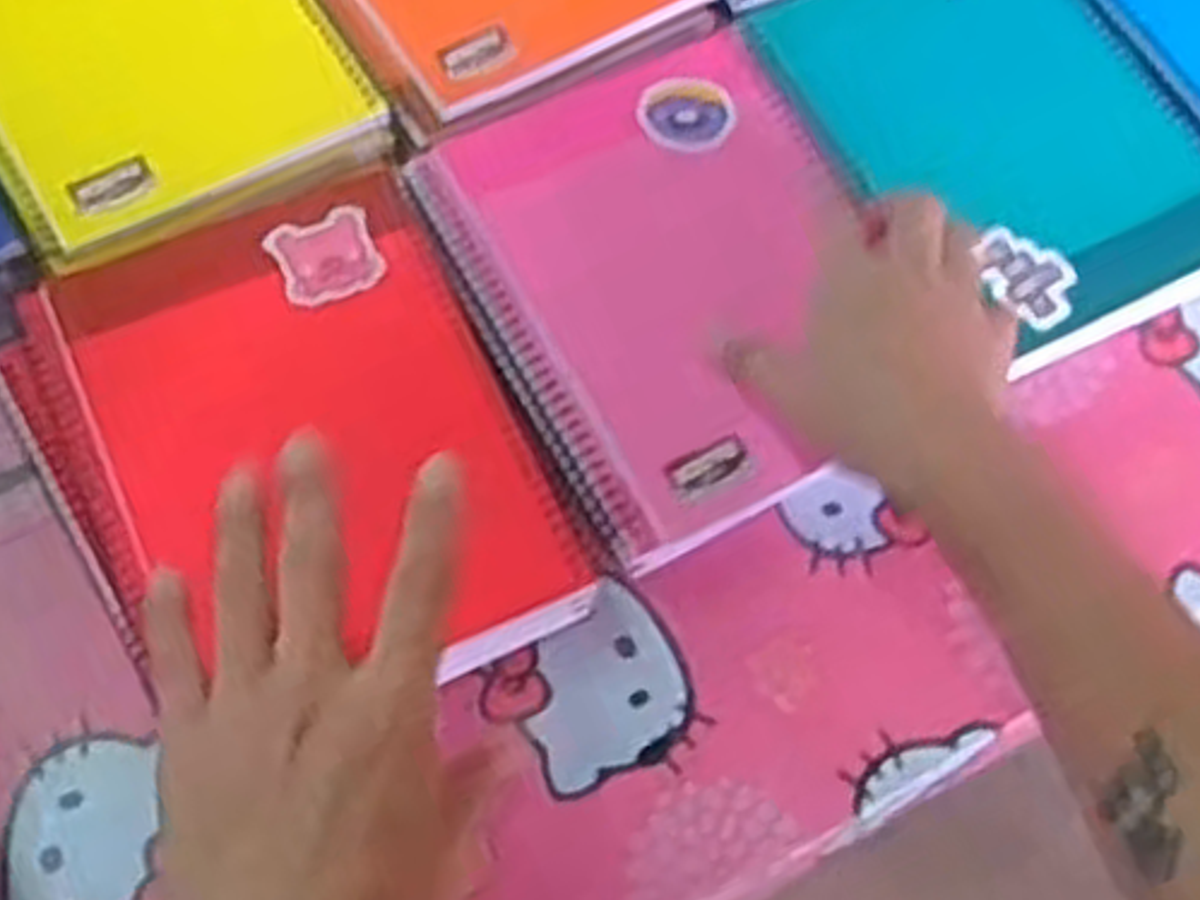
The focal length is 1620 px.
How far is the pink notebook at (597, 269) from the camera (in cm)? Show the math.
Edge pixels: (571, 81), (780, 500)
True span ≈ 18.8 cm
Span in the image = √((780 - 571)² + (500 - 81)²) = 468 px
Distance from the camera = focal length · true span / span in the image = 1620 · 18.8 / 468 = 65.1 cm
